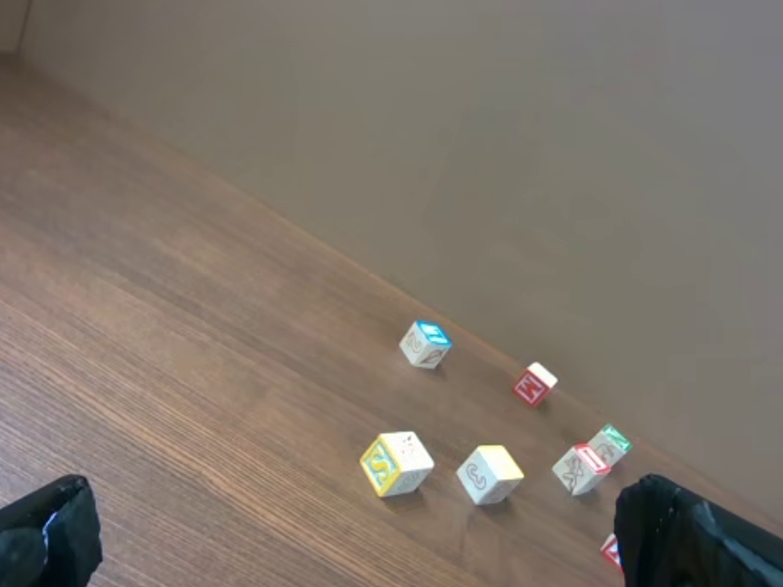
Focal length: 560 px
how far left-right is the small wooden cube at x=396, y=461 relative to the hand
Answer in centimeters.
right by 1.6cm
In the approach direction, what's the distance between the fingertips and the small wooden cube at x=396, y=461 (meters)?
0.193m
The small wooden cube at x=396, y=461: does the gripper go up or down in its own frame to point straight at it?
down
